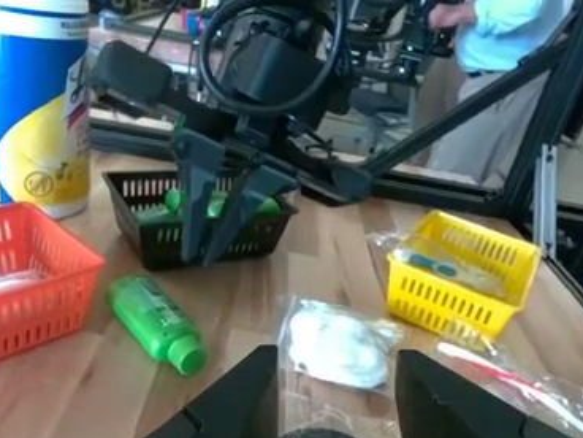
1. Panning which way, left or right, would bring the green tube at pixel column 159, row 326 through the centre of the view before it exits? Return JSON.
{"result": "left"}
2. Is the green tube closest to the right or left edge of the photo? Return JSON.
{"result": "left"}
